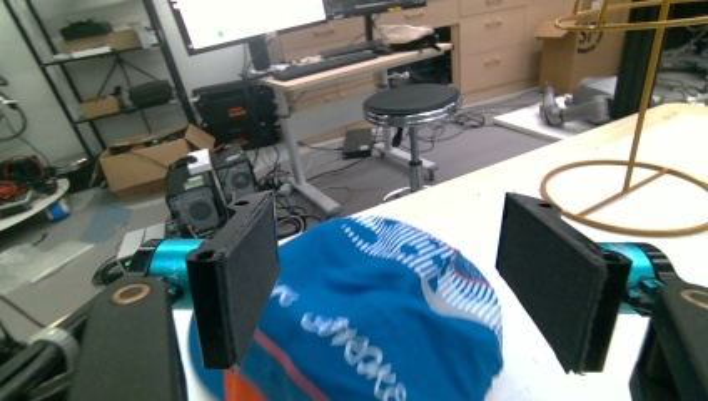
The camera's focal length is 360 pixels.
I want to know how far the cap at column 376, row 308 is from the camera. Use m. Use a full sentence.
The distance from the camera to the cap at column 376, row 308 is 0.17 m.

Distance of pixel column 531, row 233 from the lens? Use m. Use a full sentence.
The depth of pixel column 531, row 233 is 0.09 m.

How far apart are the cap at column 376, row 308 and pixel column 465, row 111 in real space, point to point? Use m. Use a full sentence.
distance from the cap at column 376, row 308 to pixel column 465, row 111 is roughly 2.82 m

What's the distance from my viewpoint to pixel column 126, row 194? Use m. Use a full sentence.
The distance from the camera to pixel column 126, row 194 is 2.22 m.

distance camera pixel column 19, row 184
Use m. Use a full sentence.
Pixel column 19, row 184 sits 2.08 m from the camera.

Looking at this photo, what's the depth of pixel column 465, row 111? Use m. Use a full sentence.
From where the picture was taken, pixel column 465, row 111 is about 2.77 m away.

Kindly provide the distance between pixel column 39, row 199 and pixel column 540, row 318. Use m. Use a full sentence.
From pixel column 39, row 199 to pixel column 540, row 318 it is 2.72 m.

